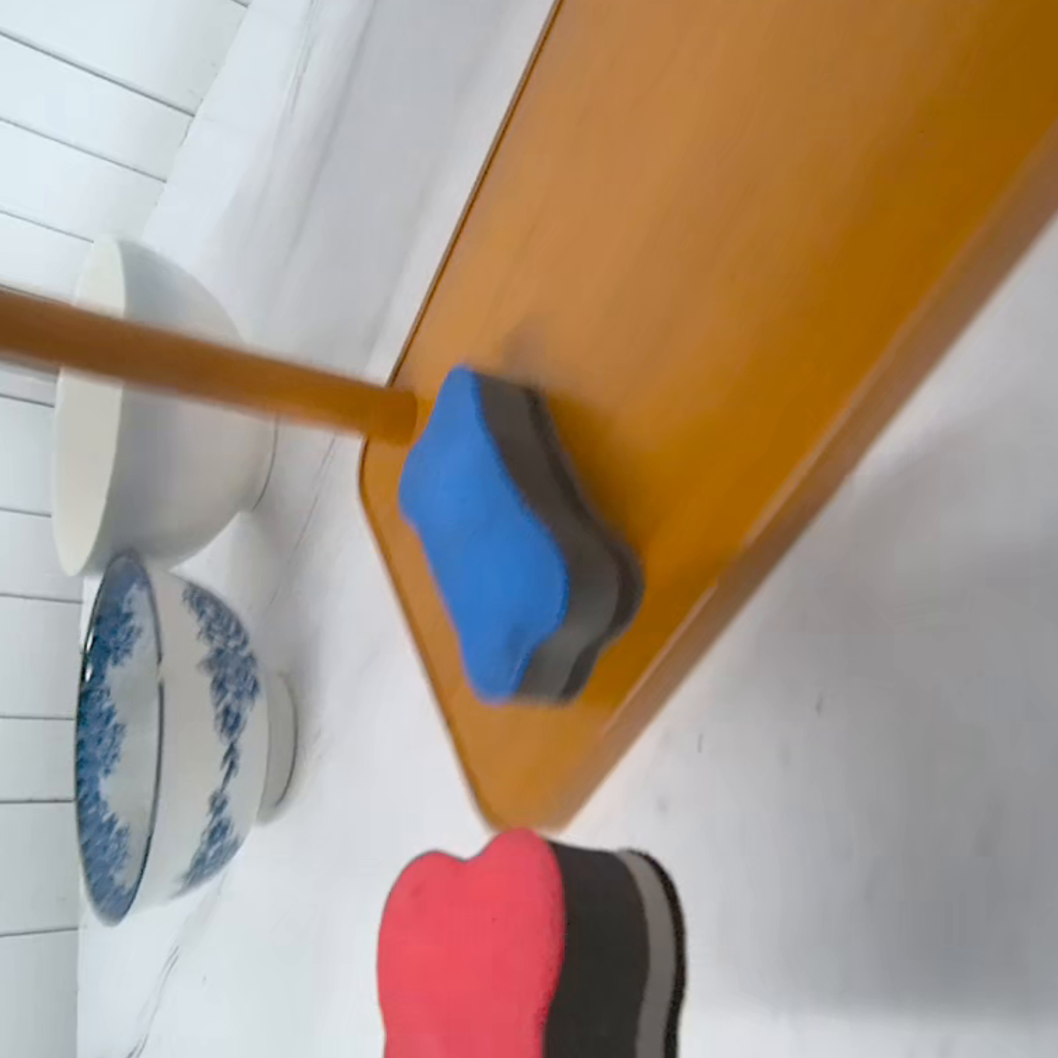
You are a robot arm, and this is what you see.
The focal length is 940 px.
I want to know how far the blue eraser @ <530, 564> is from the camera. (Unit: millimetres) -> 185
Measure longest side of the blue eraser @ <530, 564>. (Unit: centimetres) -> 7.2
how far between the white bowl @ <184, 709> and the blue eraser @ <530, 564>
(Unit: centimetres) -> 15.5
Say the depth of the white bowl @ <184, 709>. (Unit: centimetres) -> 29.1
